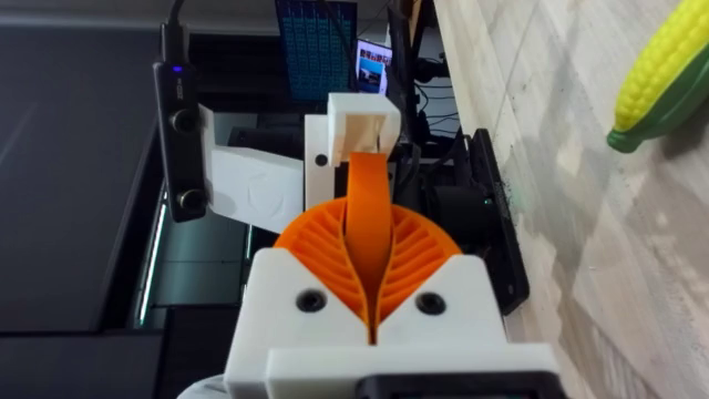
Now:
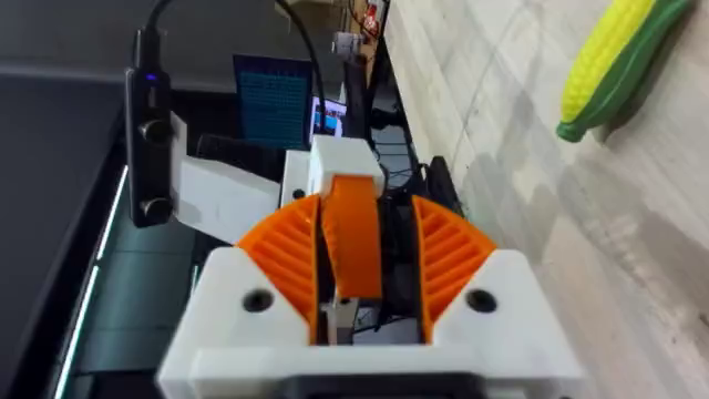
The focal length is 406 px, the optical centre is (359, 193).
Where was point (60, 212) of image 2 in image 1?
[125, 159]
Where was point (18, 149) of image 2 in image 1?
[83, 100]
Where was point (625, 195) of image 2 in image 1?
[681, 216]
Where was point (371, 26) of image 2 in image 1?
out of view
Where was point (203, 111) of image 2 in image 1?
[247, 56]
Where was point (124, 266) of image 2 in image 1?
hidden
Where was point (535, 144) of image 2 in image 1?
[585, 136]
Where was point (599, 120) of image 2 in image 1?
[658, 133]
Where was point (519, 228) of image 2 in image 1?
[561, 223]
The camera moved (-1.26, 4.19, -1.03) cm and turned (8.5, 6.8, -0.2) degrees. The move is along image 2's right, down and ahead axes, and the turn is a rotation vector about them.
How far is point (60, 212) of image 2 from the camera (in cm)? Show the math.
Match in image 1: (125, 159)
Lens distortion: small
Without the rotation = (125, 159) rotated by (-8.5, -6.8, 0.2) degrees = (56, 218)
Disparity in y = 218 − 212 = 6 px, too small to triangulate
Depth ≈ 256.1 cm
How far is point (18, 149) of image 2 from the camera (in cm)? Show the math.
Match in image 1: (83, 100)
Lens distortion: small
Without the rotation = (83, 100) rotated by (-8.5, -6.8, 0.2) degrees = (14, 155)
Disparity in y = 155 − 149 = 6 px, too small to triangulate
Depth ≈ 276.4 cm
